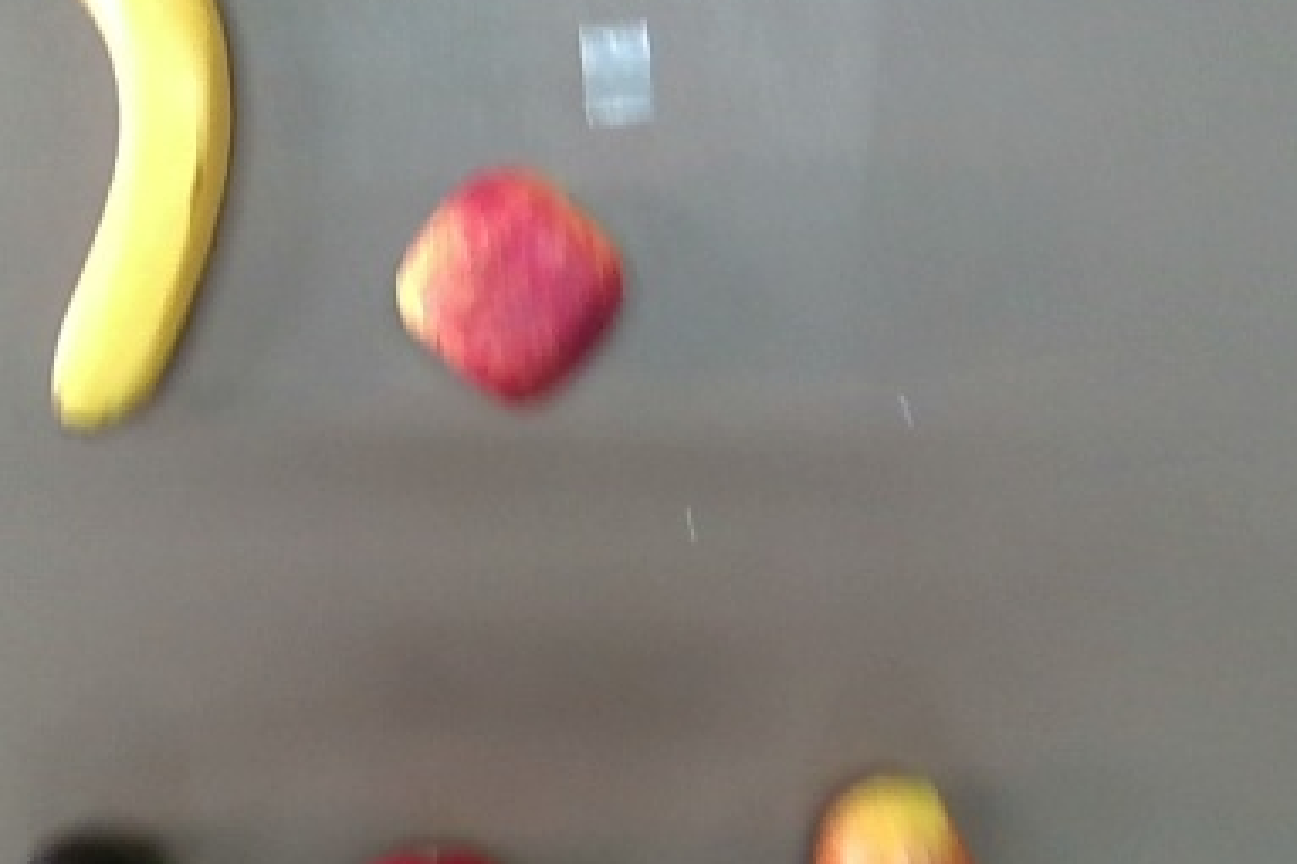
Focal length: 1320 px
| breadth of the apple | 3 inches |
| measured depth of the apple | 17 inches |
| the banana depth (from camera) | 17 inches |
